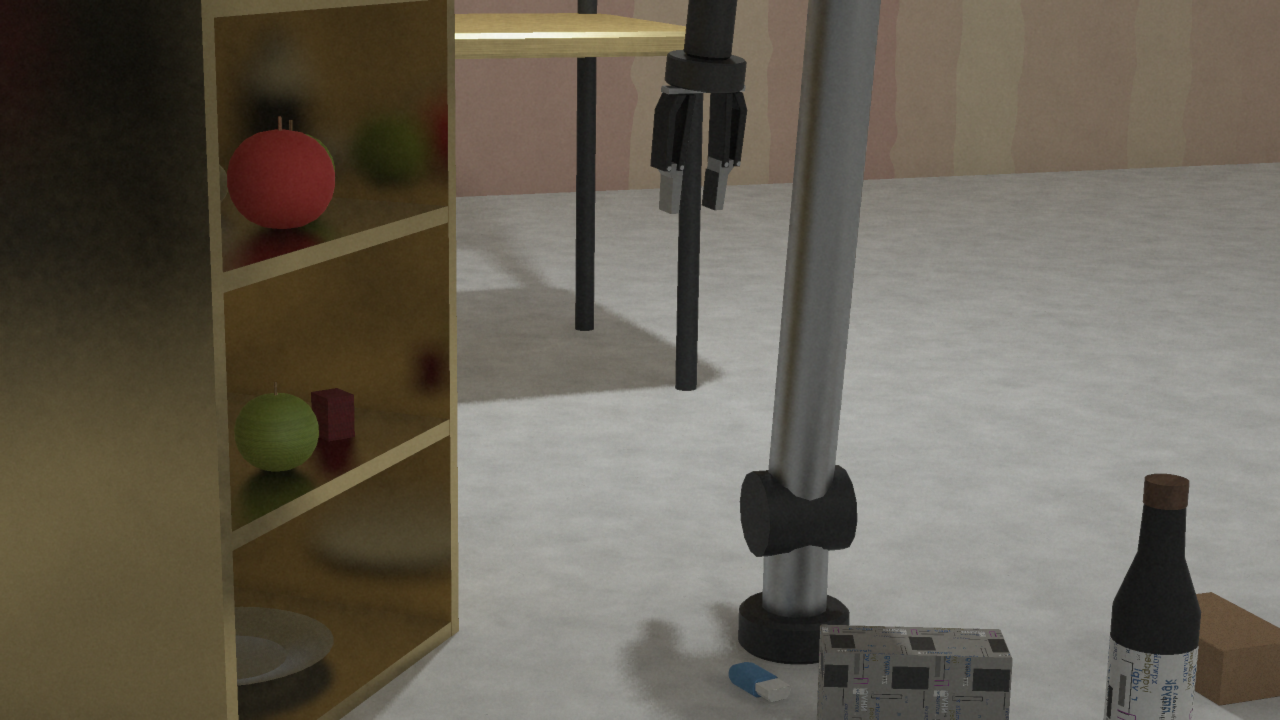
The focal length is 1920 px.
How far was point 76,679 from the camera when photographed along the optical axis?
1.357 meters

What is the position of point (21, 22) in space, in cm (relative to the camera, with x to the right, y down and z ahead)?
(-40.5, -22.1, 125.7)

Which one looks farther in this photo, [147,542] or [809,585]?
[809,585]

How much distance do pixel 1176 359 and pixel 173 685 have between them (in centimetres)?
176.4

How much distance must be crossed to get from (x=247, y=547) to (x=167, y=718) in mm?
371

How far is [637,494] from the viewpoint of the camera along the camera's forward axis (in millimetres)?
2041

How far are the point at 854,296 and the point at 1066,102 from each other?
5.719ft

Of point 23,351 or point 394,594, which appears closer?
point 23,351

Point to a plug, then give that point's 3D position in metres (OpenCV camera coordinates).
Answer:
[758, 681], at (0.094, 0.254, 1.515)

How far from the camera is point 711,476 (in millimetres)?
2111

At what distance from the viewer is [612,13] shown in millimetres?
4148

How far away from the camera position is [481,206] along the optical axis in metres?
3.983

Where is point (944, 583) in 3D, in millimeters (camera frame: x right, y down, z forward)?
(283, 208, 1785)

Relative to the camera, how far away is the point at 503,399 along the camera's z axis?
2426 millimetres

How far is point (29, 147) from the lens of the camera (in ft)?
4.186

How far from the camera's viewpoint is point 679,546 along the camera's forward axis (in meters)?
1.877

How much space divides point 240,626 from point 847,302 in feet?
1.862

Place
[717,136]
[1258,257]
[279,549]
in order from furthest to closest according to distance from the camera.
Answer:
[1258,257], [717,136], [279,549]
